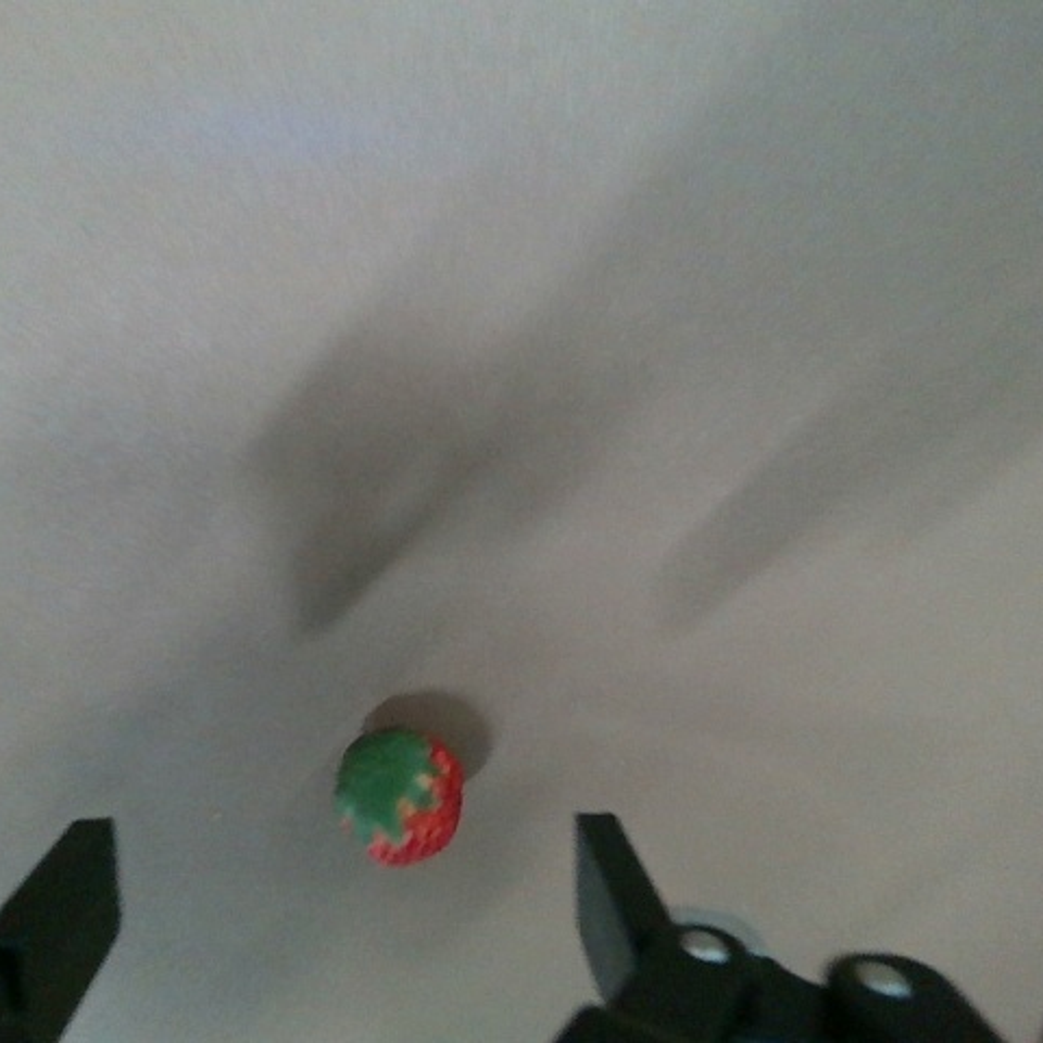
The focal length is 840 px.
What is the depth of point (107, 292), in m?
0.168
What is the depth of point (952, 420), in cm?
17.4
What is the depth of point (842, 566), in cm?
18.7
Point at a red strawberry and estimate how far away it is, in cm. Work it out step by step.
Location: (400, 781)
Edges: (398, 729), (398, 863)
Size in the image = 863 - 729 = 134 px
Real size: about 3.1 cm
Distance from the camera = focal length * real size / size in the image = 840 * 3.1 / 134 = 19.4 cm
